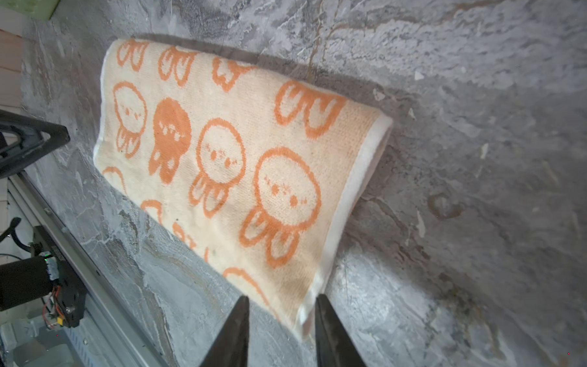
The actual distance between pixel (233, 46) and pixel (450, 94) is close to 5.7in.
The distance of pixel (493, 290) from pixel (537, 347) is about 1.0in.
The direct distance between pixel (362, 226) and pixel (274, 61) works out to 4.6in.
